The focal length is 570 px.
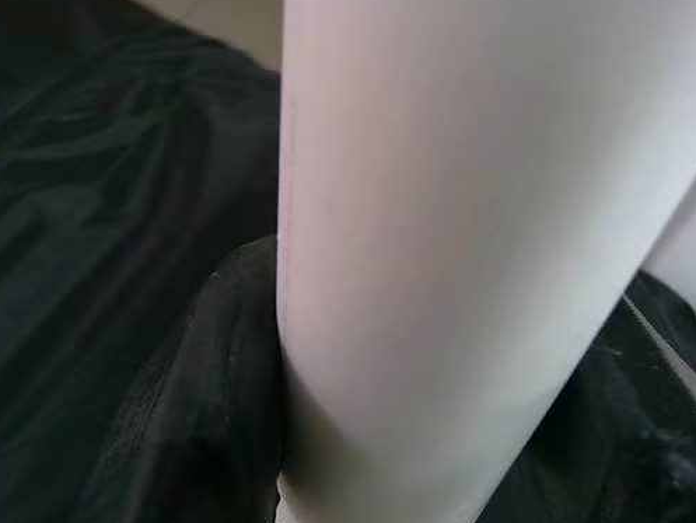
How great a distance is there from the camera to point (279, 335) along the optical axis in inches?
2.67

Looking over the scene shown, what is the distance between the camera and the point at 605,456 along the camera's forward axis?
61mm

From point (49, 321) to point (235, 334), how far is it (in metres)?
0.34

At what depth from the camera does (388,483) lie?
70mm

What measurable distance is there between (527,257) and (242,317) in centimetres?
3.2

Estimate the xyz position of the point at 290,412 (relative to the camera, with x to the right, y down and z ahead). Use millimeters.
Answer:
(-7, 18, 70)

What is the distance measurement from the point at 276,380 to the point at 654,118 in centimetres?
4.7

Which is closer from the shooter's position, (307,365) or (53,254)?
(307,365)

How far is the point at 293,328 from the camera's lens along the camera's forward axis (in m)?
0.06

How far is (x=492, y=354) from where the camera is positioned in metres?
0.06

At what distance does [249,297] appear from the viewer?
0.225 ft

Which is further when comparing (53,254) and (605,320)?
(53,254)

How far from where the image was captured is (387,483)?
0.231 feet

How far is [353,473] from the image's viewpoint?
2.76 inches

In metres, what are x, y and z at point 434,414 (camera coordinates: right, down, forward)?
(0.009, 0.016, 0.062)

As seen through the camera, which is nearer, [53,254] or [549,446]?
[549,446]

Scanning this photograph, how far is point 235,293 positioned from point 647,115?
0.05 meters

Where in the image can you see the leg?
(454, 182)
